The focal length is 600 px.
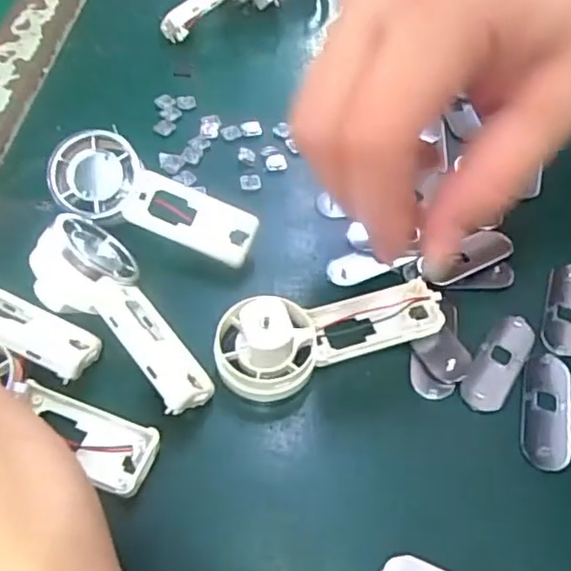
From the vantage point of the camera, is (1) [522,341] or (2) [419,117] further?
(1) [522,341]

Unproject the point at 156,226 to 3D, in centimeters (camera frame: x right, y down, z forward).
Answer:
(-5.8, -2.6, 26.9)

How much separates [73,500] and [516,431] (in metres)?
0.167

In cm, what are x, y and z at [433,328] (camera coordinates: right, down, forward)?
(6.2, 1.8, 25.3)

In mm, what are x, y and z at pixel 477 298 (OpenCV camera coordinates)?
(87, 6, 274)

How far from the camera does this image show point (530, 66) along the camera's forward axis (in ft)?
0.609

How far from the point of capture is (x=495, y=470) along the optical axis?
9.02 inches

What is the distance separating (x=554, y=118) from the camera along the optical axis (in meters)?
0.193

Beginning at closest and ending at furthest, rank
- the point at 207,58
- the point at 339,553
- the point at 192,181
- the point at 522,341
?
the point at 339,553, the point at 522,341, the point at 192,181, the point at 207,58

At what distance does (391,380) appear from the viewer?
0.811 ft

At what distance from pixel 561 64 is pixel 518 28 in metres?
0.024

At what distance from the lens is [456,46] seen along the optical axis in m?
0.171

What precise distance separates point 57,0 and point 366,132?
0.303 m

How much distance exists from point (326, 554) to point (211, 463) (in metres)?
0.052

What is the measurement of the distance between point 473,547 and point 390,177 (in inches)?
5.18

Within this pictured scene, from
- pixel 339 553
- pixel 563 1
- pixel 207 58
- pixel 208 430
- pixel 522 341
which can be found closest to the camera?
pixel 563 1

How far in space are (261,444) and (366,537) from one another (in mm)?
50

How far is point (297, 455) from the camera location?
0.229m

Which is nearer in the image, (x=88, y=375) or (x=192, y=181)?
(x=88, y=375)

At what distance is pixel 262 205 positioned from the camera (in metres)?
0.301

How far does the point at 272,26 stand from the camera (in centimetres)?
39.8

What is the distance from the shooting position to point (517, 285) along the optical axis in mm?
278

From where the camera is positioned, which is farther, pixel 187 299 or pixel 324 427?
pixel 187 299
